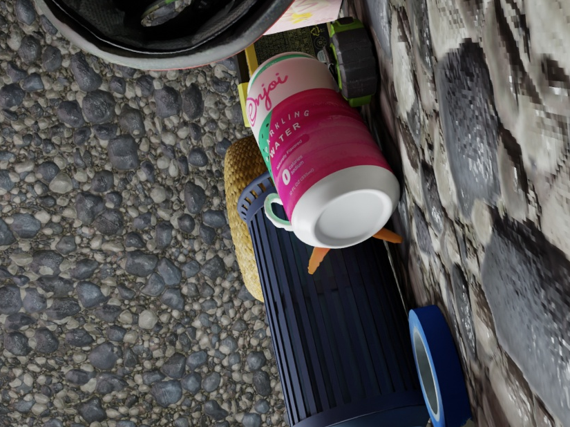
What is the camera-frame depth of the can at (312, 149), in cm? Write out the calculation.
Opposite edges: (258, 66), (358, 244)
Real span across the view ≈ 16.8 cm
Apparent span = √((358 − 258)² + (244 − 66)²) = 204 px
Focal length ≈ 630 px
Distance = focal length × real span ÷ apparent span = 630 × 16.8 ÷ 204 = 51.9 cm
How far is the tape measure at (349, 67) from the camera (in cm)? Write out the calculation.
Opposite edges: (346, 16), (364, 105)
Real span across the view ≈ 7.0 cm
Apparent span = √((364 − 346)² + (105 − 16)²) = 91 px
Distance = focal length × real span ÷ apparent span = 630 × 7.0 ÷ 91 = 48.5 cm
